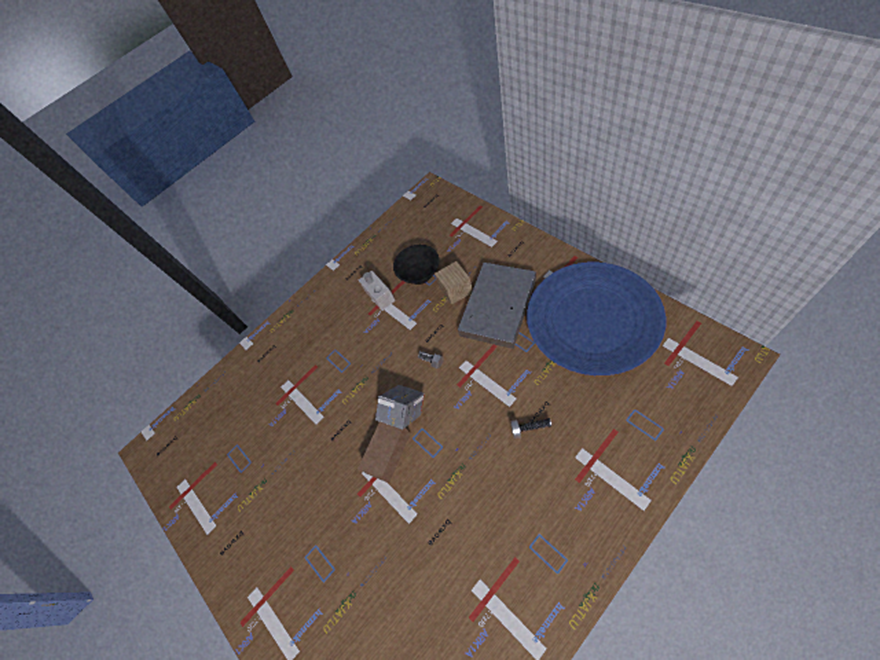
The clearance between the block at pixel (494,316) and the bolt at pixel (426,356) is 55 mm.
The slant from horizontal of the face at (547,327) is 17 degrees.
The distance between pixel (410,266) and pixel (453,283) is 147 mm.
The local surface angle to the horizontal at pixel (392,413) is 40 degrees.
